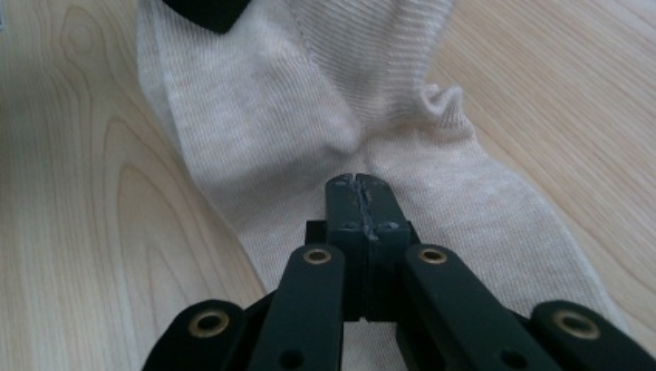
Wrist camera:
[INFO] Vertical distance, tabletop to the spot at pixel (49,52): 0 centimeters.
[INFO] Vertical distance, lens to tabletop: 11 centimeters.
